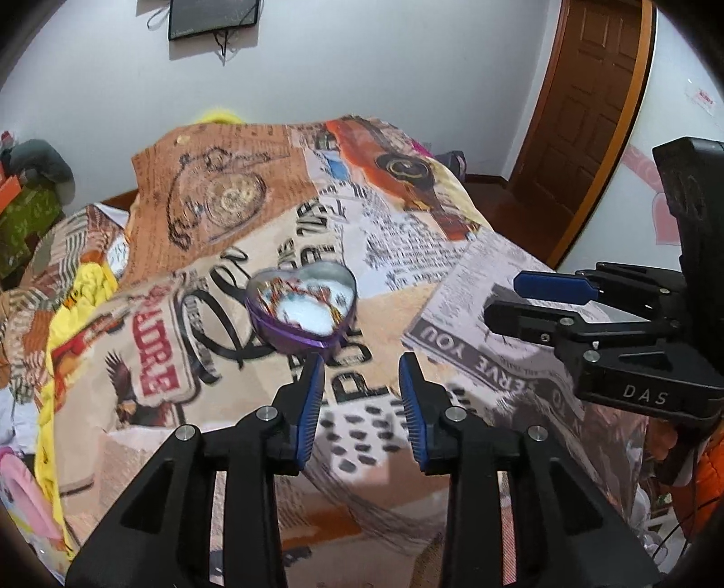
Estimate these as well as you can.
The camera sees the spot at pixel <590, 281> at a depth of 13.4 centimetres.
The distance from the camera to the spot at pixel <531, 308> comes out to 12.0 centimetres.
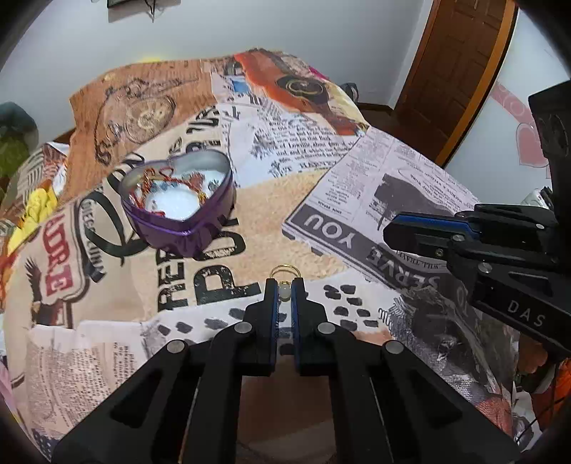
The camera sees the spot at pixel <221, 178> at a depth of 17.0 centimetres.
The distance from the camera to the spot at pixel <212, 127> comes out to 24.5 centimetres.
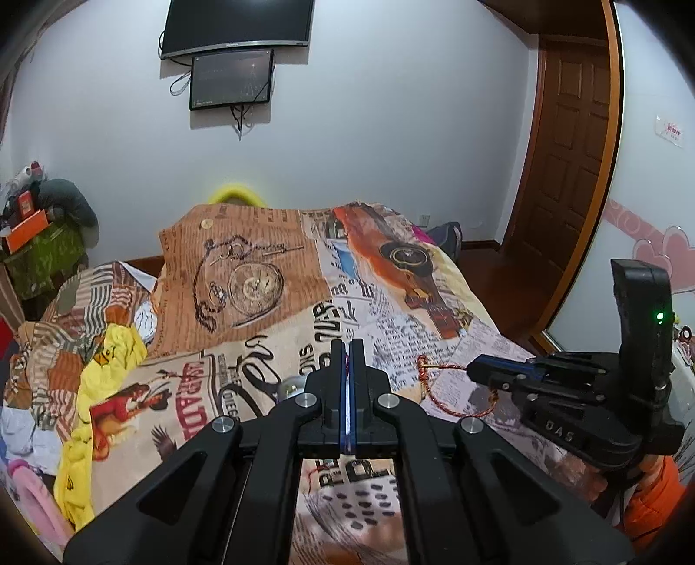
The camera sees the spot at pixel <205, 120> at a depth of 100.5 centimetres.
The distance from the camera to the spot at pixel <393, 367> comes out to 35.4 centimetres.
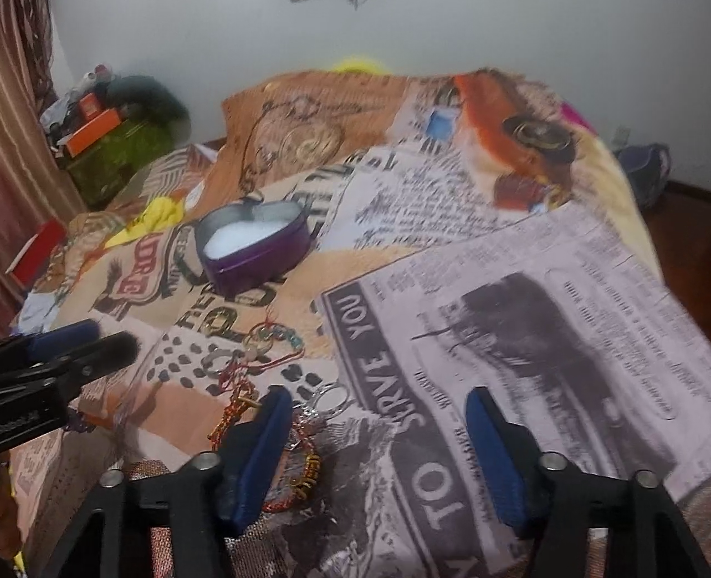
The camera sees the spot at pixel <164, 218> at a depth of 61.0 centimetres.
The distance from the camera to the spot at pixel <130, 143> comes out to 127.4 centimetres.
